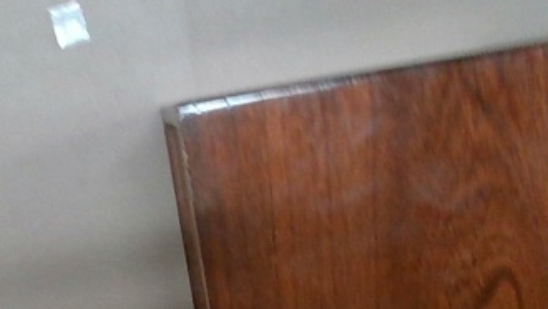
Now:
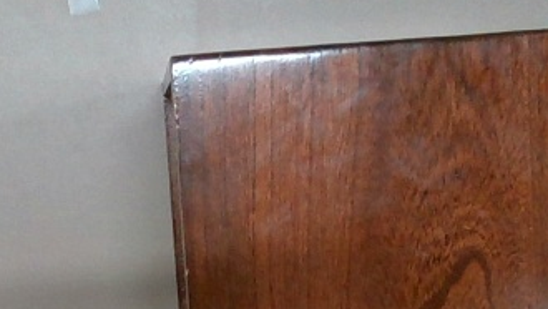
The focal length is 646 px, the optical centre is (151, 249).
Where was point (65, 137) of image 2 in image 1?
[67, 171]
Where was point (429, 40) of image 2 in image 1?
[441, 62]
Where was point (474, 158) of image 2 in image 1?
[496, 177]
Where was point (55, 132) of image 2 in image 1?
[56, 167]
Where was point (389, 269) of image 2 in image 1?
[418, 298]
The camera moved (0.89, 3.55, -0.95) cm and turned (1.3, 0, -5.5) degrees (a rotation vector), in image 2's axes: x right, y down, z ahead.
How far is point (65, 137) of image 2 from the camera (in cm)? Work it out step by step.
Match in image 1: (67, 171)
Lens distortion: small
With the camera's turn undone = (67, 171) rotated by (-1.3, 0, 5.5) degrees = (74, 178)
Parallax in y = 178 - 137 = 41 px
Pixels from centre = 178 - 249 = -71 px
Depth = (focal length * move down - pixels from centre * move ahead) / parallax = (646 * 3.55 - (-71) * (-0.95)) / 41 = (2293.3 - 67.45) / 41 = 2225.85 / 41 = 54.3 cm
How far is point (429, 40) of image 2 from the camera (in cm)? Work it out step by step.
Match in image 1: (441, 62)
Lens distortion: small
With the camera's turn undone = (441, 62) rotated by (-1.3, 0, 5.5) degrees = (455, 106)
Parallax in y = 106 - 40 = 66 px
Pixels from centre = 106 - 249 = -143 px
Depth = (focal length * move down - pixels from centre * move ahead) / parallax = (646 * 3.55 - (-143) * (-0.95)) / 66 = (2293.3 - 135.85) / 66 = 2157.45 / 66 = 32.7 cm
